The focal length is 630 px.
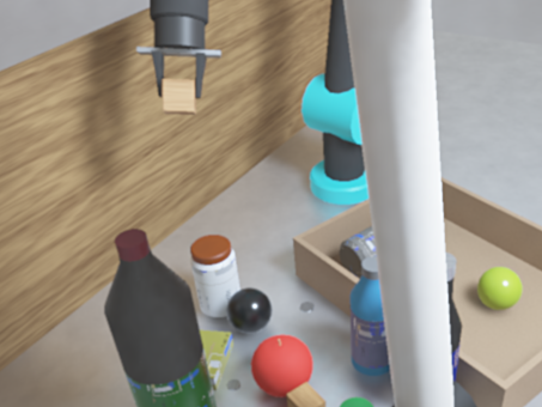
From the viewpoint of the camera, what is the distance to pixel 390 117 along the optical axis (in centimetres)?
45.0

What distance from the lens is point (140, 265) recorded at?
596mm

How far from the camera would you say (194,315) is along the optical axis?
64.5 centimetres

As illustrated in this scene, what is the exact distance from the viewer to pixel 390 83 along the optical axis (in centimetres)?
43.8

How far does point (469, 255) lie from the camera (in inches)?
39.79

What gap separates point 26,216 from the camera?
95.3cm

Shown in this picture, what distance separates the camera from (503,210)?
986 mm

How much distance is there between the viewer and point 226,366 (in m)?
0.860

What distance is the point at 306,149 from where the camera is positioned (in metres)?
1.366
